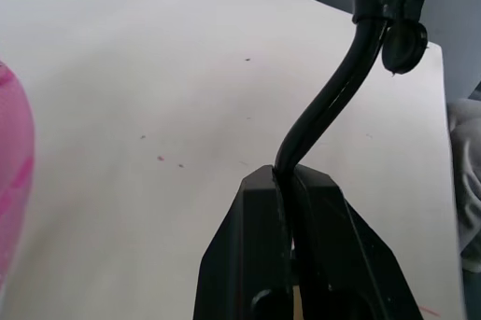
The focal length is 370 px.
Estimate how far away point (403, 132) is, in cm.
36.5
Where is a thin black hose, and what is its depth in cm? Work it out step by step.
Position in the image: (353, 70)
Edge pixels: (280, 177), (381, 19)
Size in pixels = √((381 - 280)² + (177 - 19)²) = 188 px
Actual size ≈ 4.3 cm
Distance from the camera = focal length · actual size / size in pixels = 370 · 4.3 / 188 = 8.5 cm
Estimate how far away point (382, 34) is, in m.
0.082
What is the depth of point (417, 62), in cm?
8.4
